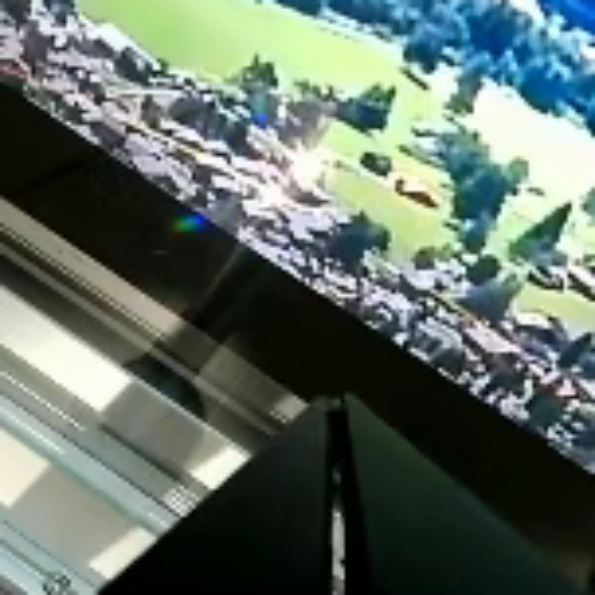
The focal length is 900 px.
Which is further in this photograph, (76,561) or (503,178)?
(76,561)

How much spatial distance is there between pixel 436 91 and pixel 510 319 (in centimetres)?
6.1

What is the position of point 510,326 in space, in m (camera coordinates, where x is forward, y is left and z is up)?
(0.233, -0.053, -0.008)

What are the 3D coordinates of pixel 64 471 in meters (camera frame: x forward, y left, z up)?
(0.304, 0.081, -0.061)

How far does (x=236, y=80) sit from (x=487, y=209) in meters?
0.07

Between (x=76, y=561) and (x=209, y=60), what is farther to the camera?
(x=76, y=561)

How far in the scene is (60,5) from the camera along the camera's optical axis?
0.732 ft

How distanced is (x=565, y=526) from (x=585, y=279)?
0.08m

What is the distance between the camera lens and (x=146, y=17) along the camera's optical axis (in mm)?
219

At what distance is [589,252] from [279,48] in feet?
0.28

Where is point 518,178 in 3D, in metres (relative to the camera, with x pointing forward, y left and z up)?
(0.214, -0.051, 0.028)

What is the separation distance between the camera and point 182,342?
265 millimetres

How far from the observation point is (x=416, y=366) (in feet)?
0.81

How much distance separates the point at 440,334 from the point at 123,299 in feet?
0.30

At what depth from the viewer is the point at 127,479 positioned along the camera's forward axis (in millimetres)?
298

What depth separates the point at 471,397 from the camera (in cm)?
24.5

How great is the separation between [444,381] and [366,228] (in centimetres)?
4.8

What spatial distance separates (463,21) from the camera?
0.20 metres

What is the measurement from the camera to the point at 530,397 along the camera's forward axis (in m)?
0.24

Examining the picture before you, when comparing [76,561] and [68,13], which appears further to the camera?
[76,561]

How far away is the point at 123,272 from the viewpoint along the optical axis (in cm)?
25.9
